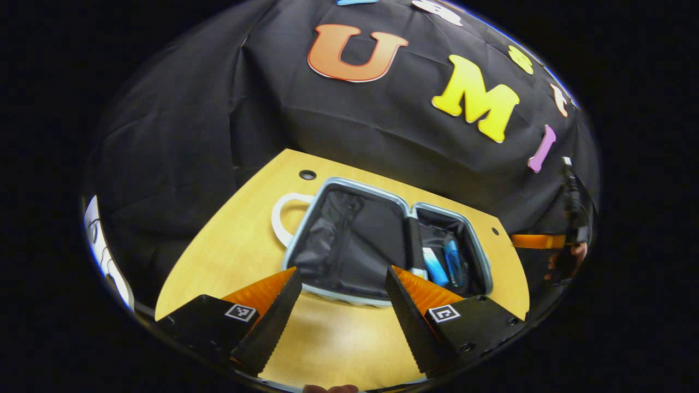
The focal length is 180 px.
Is the black cloth wall near x=218, y=109 nearer than 30 cm to the camera or not?
no
Is point x=375, y=79 nearer than 20 cm to the camera or not?
no
Is the pale wooden worktop near x=229, y=257 nearer than 47 cm to the camera or not?
yes
Is point x=375, y=140 nearer than 30 cm to the camera or not?
no
Is point x=388, y=119 nearer than 100 cm to the camera or not?
yes
